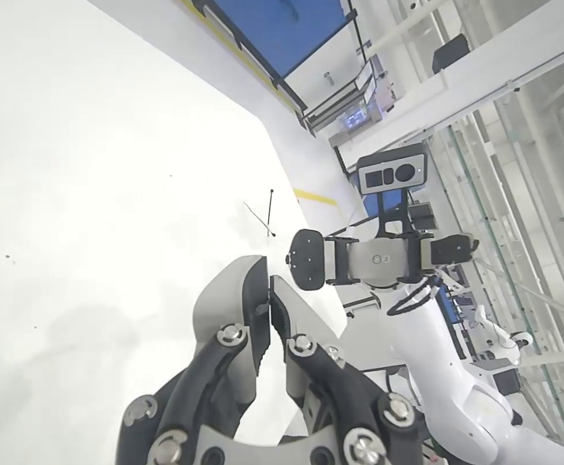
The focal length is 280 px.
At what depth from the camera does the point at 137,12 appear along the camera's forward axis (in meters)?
1.644

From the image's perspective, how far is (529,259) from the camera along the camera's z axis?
377.3 centimetres

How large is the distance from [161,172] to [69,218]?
0.137 m

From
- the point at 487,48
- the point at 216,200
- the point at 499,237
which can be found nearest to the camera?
the point at 216,200

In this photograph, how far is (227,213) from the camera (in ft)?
1.402

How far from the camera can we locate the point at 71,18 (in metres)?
0.309

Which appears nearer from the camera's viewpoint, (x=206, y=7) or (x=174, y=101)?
(x=174, y=101)

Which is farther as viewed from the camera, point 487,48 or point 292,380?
point 487,48

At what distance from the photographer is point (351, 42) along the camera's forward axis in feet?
10.628

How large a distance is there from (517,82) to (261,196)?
3.297m

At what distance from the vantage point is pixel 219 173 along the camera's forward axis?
17.76 inches

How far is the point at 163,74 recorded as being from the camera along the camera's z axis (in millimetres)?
423

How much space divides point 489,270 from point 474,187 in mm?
1272

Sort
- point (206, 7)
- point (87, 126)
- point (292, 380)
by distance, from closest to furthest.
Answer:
point (292, 380) < point (87, 126) < point (206, 7)

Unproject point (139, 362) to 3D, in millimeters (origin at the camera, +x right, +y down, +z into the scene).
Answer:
(-123, 111, 205)

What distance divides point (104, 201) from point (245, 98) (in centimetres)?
254.2

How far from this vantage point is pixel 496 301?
160.10 inches

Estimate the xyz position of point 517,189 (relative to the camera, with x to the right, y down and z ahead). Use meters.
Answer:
(3.101, -0.564, 3.740)

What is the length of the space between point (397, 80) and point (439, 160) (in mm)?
1258

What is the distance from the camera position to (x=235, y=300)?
9.1 centimetres

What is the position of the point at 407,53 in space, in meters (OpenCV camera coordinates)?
(1.537, -2.180, 3.692)

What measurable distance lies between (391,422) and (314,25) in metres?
3.317

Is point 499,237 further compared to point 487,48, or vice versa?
point 499,237
